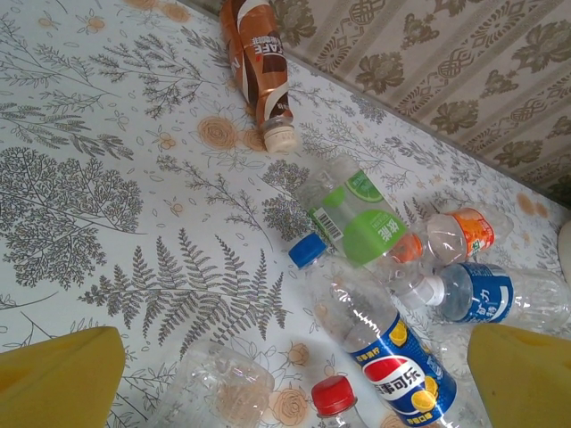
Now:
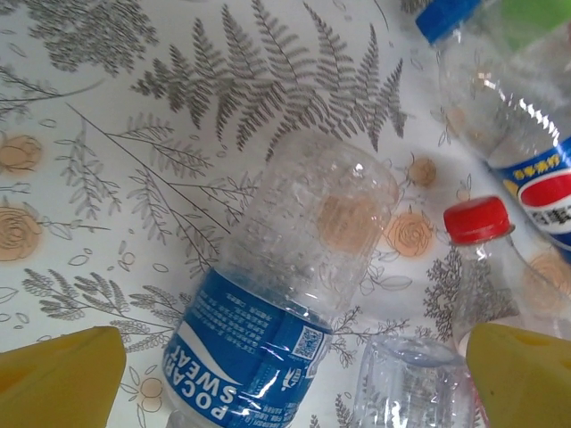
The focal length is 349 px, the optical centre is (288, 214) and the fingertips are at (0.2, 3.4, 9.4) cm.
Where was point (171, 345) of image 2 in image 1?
out of view
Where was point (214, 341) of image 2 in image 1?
out of view
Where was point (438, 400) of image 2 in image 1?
out of view
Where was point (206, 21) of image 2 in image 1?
[144, 248]
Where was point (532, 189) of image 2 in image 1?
[369, 368]
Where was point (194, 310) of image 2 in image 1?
out of view
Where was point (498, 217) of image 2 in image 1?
[345, 393]
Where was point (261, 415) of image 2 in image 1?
out of view
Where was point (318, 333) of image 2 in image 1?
out of view
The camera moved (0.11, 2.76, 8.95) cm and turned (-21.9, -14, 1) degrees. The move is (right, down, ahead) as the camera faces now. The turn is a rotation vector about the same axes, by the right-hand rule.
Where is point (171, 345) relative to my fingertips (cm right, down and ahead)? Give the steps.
Same point in image 1: out of view, so can't triangulate
Estimated depth ~ 14.0 cm
Right of the camera = (x - centre x) * depth / focal length = (171 - 288) * 14.0 / 349 = -4.7 cm
Down from the camera = (y - centre y) * depth / focal length = (345 - 214) * 14.0 / 349 = 5.3 cm
Offset = (right, down, depth) - fingertips = (-4.7, 5.3, 14.0) - (0.2, 3.4, 9.4) = (-4.9, 1.9, 4.6) cm
Between the fingers? no
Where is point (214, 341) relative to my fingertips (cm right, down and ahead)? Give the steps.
Same point in image 1: out of view, so can't triangulate
Estimated depth ~ 12.9 cm
Right of the camera = (x - centre x) * depth / focal length = (214 - 288) * 12.9 / 349 = -2.7 cm
Down from the camera = (y - centre y) * depth / focal length = (341 - 214) * 12.9 / 349 = 4.7 cm
Offset = (right, down, depth) - fingertips = (-2.7, 4.7, 12.9) - (0.2, 3.4, 9.4) = (-2.9, 1.3, 3.5) cm
Between the fingers? no
